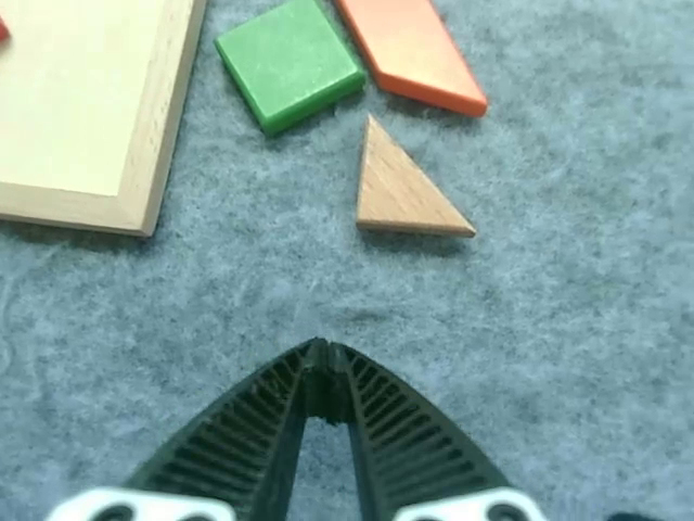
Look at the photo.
i need the depth for the wooden triangle @ (398, 193)
(Unit: metres)
0.144
Range to point (414, 292)? (Unit: metres)
0.147
Camera-wise, point (184, 449) or point (339, 83), which is closer?
point (184, 449)
What's the distance to point (676, 469) from the camera position? (Unit: metres)
0.136
Tell me if point (506, 450) is beyond 0.06 meters from the camera.
yes
What's the distance from my viewpoint to point (435, 293)? (Unit: metres)
0.147
Tell me the distance between the camera and point (218, 279). (Unit: metres)
0.149
